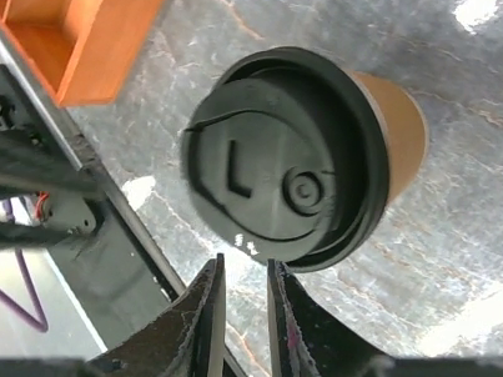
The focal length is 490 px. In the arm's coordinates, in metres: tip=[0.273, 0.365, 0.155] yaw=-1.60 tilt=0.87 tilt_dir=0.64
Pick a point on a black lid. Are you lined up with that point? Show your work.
Black lid: pixel (286, 156)
Where the gripper would land if it went straight down: (304, 242)
Error right in the image ≈ -0.007 m
Error up in the image ≈ 0.031 m
Image right, in the arm's axes = (cos(yaw), sin(yaw)) = (cos(-1.60), sin(-1.60)) = (-0.029, -1.000)
Image up, in the arm's axes = (-sin(yaw), cos(yaw)) = (1.000, -0.029)
Move = error right * image right + error up * image up = -0.007 * (-0.029, -1.000) + 0.031 * (1.000, -0.029) = (0.031, 0.006) m
New position = tip + move = (0.273, 0.365) + (0.031, 0.006) = (0.304, 0.371) m
Length of the move = sqrt(0.031^2 + 0.006^2) = 0.032 m
Lined up (within 0.02 m)? 0.032 >= 0.02, so no
